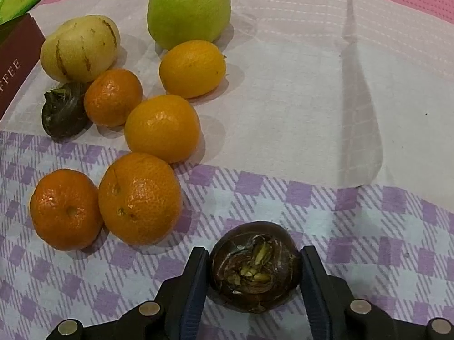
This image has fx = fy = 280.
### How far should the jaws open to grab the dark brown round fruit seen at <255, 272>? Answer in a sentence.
It measures about 3.7 centimeters.

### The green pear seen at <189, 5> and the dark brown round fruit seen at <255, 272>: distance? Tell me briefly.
Just about 16.0 centimeters.

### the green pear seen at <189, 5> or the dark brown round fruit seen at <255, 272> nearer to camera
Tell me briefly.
Closer: the dark brown round fruit

